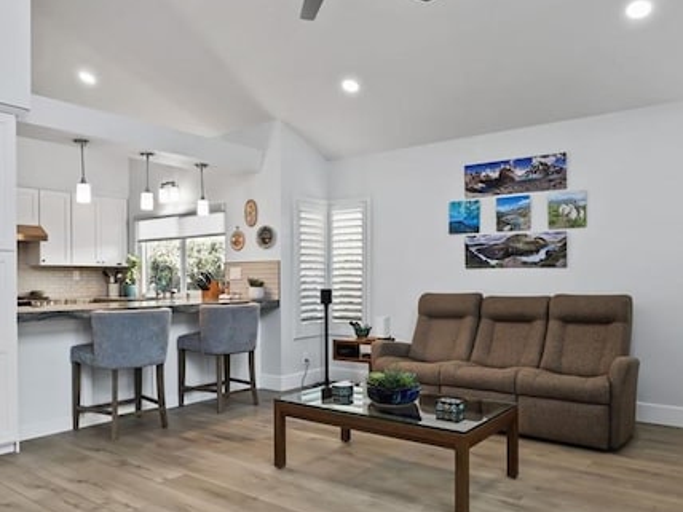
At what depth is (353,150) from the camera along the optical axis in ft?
21.2

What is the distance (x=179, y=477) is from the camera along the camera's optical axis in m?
3.39

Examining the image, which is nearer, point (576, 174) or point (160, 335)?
point (160, 335)

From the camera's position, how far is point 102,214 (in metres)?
7.94

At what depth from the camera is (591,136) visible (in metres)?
5.12

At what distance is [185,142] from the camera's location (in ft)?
17.9

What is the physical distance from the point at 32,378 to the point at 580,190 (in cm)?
479

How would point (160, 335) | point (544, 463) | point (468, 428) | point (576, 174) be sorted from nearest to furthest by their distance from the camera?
point (468, 428), point (544, 463), point (160, 335), point (576, 174)

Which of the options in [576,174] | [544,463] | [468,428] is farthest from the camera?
[576,174]

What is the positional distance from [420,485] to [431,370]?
147cm

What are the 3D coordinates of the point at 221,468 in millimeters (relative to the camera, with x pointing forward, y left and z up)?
(3565, 770, -1357)

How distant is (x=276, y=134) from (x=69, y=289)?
387 cm

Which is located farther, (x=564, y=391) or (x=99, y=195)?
(x=99, y=195)

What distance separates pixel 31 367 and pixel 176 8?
308 centimetres

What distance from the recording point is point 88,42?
5307 mm

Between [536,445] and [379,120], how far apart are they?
11.2 feet

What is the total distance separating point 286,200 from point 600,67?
126 inches

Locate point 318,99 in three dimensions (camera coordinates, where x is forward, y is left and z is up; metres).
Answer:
(5.67, 0.23, 1.53)

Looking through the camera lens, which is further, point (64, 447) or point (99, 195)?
point (99, 195)

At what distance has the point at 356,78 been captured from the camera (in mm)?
5273

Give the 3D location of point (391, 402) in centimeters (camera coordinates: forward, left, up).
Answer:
(335, -30, -87)

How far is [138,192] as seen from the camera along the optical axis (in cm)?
837

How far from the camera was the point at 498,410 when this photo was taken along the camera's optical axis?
3.34 m
